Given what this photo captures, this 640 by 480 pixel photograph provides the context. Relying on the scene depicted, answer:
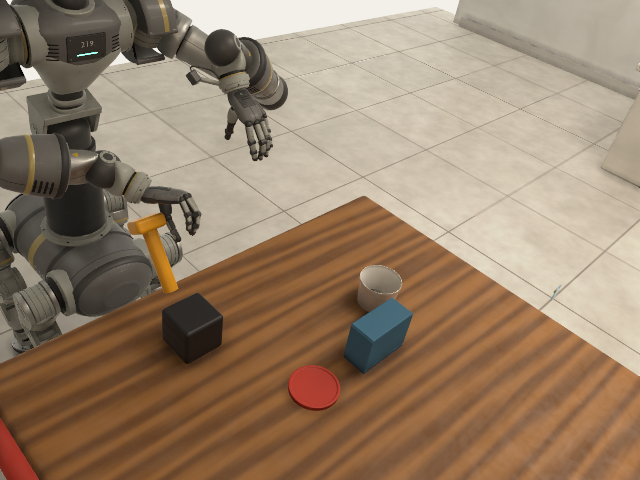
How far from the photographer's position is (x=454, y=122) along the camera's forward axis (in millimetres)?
4035

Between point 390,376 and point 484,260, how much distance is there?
1769 millimetres

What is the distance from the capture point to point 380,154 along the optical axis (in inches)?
138.66

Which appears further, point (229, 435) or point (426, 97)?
point (426, 97)

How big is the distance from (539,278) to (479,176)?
0.901 meters

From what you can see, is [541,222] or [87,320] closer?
[87,320]

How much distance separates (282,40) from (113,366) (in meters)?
4.118

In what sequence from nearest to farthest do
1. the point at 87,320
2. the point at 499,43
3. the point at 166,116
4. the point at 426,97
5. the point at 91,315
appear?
the point at 91,315 < the point at 87,320 < the point at 166,116 < the point at 426,97 < the point at 499,43

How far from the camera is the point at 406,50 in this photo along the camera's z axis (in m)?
5.041

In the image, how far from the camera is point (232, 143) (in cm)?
336.5

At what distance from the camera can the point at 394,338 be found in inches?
47.92

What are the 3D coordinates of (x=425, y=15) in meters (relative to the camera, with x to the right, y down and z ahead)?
(1.077, -2.292, 5.950)

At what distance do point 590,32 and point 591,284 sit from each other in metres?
3.152

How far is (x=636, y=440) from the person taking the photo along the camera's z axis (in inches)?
46.20

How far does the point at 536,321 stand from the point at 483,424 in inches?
14.51

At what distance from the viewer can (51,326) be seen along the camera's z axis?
170.4 centimetres

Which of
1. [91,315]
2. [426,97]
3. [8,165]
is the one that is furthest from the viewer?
[426,97]

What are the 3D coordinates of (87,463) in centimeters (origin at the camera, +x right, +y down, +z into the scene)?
(-38.7, 37.2, 96.9)

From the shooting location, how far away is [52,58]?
48.71 inches

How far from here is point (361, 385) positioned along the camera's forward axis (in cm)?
118.0

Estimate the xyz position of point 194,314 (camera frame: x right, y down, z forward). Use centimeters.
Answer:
(-24.6, 14.6, 114.2)

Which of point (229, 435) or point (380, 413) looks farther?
point (380, 413)

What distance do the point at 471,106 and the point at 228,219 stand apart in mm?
2335
